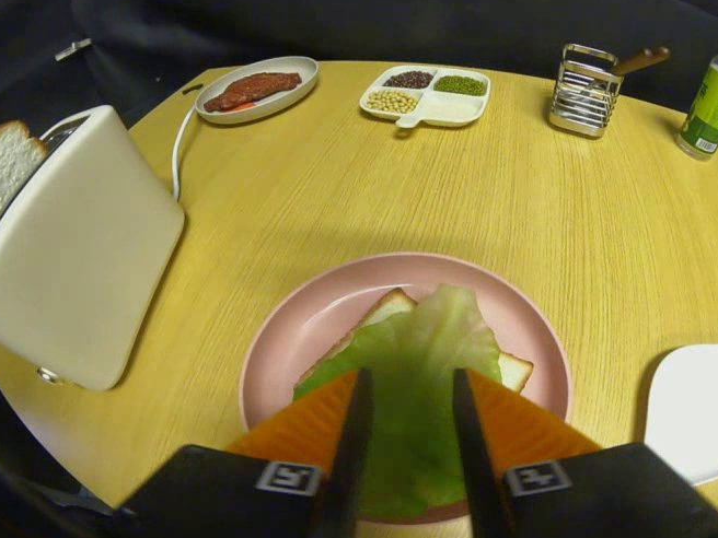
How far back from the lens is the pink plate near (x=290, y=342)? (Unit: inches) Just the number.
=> 9.5
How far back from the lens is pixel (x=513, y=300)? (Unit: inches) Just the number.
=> 8.6
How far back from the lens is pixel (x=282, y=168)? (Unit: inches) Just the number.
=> 15.1
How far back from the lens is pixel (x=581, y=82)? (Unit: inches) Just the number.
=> 11.6
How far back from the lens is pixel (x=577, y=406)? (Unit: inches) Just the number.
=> 7.5
